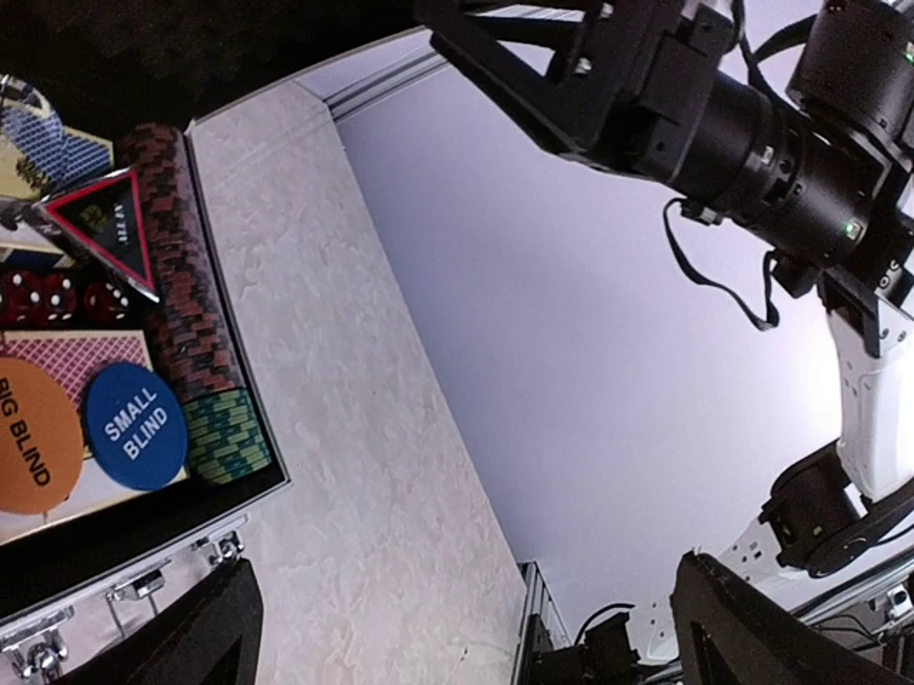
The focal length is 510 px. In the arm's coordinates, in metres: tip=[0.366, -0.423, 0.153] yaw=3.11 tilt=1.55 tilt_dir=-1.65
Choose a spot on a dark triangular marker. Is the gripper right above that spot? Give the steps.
Dark triangular marker: at (96, 217)
Where the gripper would land: (101, 646)
Offset right in the picture ≈ -0.114 m
Offset up in the picture ≈ 0.105 m
Picture right, in the arm's axes = (cos(yaw), sin(yaw)) = (cos(3.11), sin(3.11)) = (-1.000, 0.032)
Picture up, in the arm's axes = (-sin(yaw), cos(yaw)) = (-0.032, -1.000)
Move = offset right · picture right + offset up · picture up = -0.114 · (-1.000, 0.032) + 0.105 · (-0.032, -1.000) = (0.111, -0.109) m
Target = tip + move = (0.366, -0.423) + (0.111, -0.109) = (0.477, -0.532) m
Distance to move = √(0.111² + (-0.109)²) = 0.156 m
Lined up (within 0.02 m)? 0.156 ≥ 0.02, so no
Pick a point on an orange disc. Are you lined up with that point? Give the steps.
Orange disc: at (39, 420)
Where the gripper would land: (101, 646)
Offset right in the picture ≈ -0.070 m
Offset up in the picture ≈ 0.034 m
Picture right, in the arm's axes = (cos(yaw), sin(yaw)) = (cos(3.11), sin(3.11)) = (-1.000, 0.032)
Picture up, in the arm's axes = (-sin(yaw), cos(yaw)) = (-0.032, -1.000)
Move = offset right · picture right + offset up · picture up = -0.070 · (-1.000, 0.032) + 0.034 · (-0.032, -1.000) = (0.069, -0.036) m
Target = tip + move = (0.366, -0.423) + (0.069, -0.036) = (0.435, -0.459) m
Distance to move = √(0.069² + (-0.036)²) = 0.078 m
Lined up (within 0.02 m)? 0.078 ≥ 0.02, so no
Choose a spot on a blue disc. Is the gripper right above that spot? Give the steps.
Blue disc: at (134, 417)
Where the gripper would land: (101, 646)
Offset right in the picture ≈ -0.044 m, after correcting for the viewing angle (in raw pixels, the point is right of the landing spot)
Offset up in the picture ≈ 0.068 m
Picture right, in the arm's axes = (cos(yaw), sin(yaw)) = (cos(3.11), sin(3.11)) = (-1.000, 0.032)
Picture up, in the arm's axes = (-sin(yaw), cos(yaw)) = (-0.032, -1.000)
Move = offset right · picture right + offset up · picture up = -0.044 · (-1.000, 0.032) + 0.068 · (-0.032, -1.000) = (0.042, -0.069) m
Target = tip + move = (0.366, -0.423) + (0.042, -0.069) = (0.408, -0.492) m
Distance to move = √(0.042² + (-0.069)²) = 0.081 m
Lined up (within 0.02 m)? 0.081 ≥ 0.02, so no
